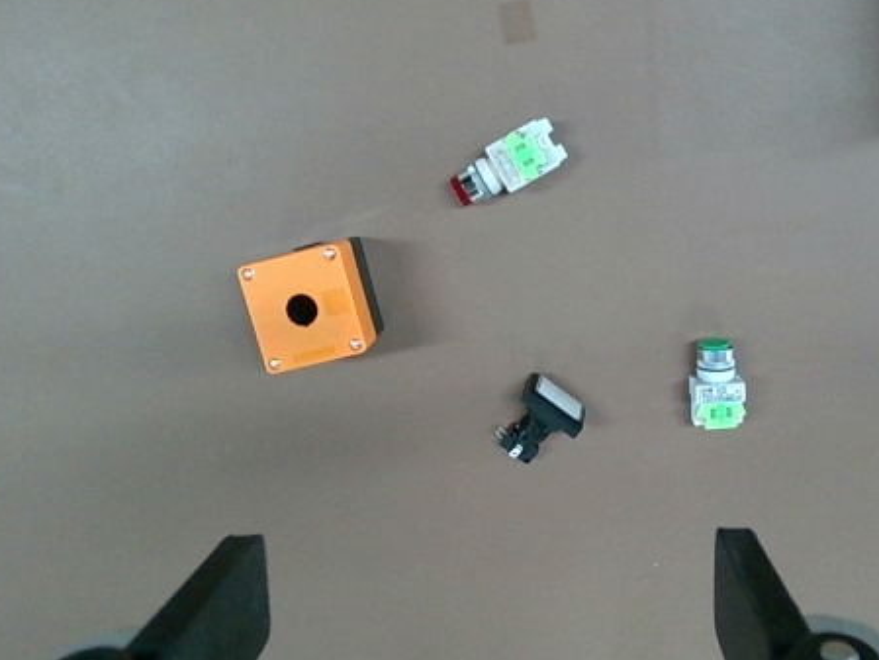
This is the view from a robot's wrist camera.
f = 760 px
Q1. How far is the orange box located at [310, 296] from where the fingertips are? Reply in plain English.
A1. 37.9 centimetres from the fingertips.

